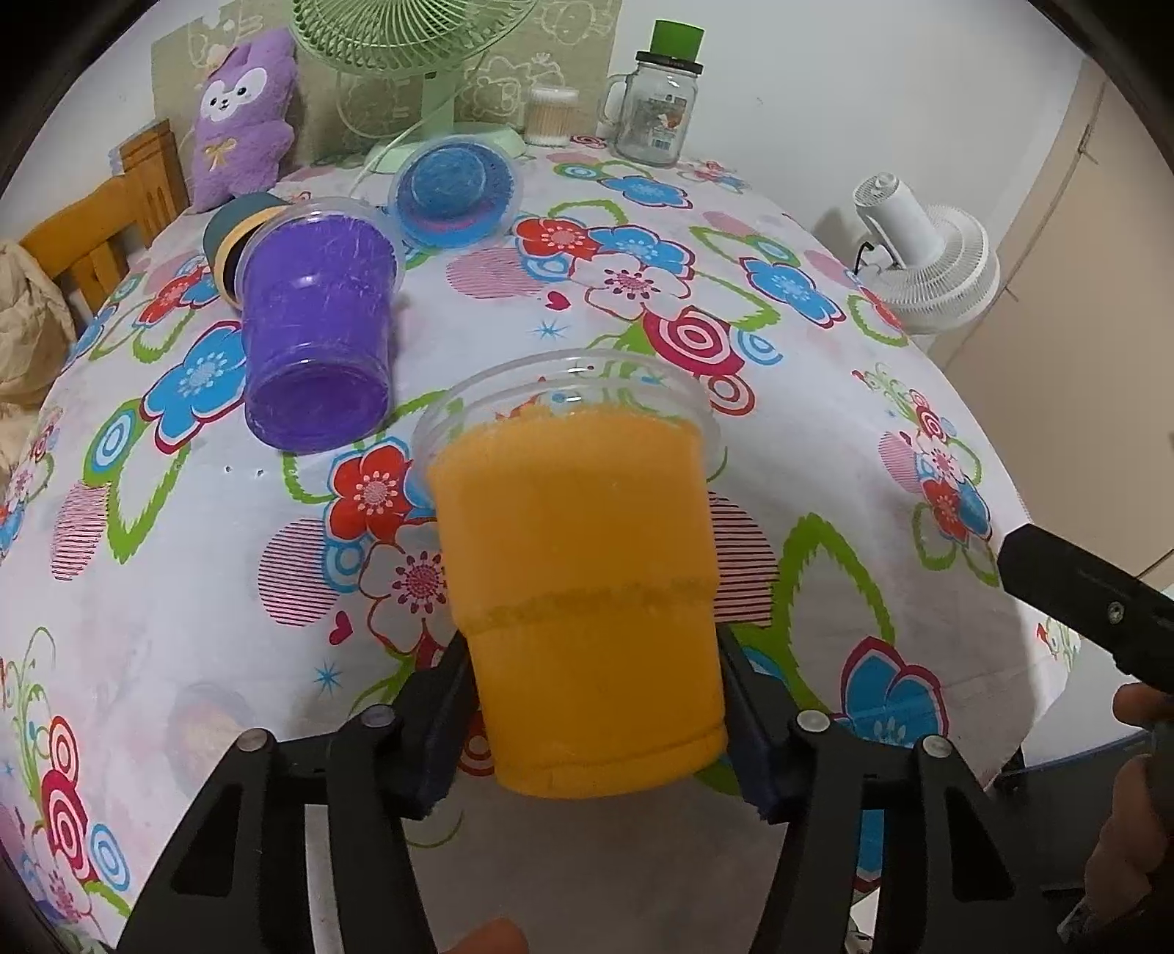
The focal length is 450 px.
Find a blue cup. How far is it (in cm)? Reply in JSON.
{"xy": [456, 191], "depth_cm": 23.1}
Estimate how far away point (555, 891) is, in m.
0.091
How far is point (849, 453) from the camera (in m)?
0.192
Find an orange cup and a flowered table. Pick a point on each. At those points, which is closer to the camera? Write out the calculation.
Orange cup: pixel (580, 588), depth ≈ 8.1 cm
Flowered table: pixel (844, 441), depth ≈ 19.6 cm
Depths: 8.1 < 19.6
Answer: orange cup
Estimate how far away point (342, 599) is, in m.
0.125
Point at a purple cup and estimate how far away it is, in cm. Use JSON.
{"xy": [320, 346], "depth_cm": 11.2}
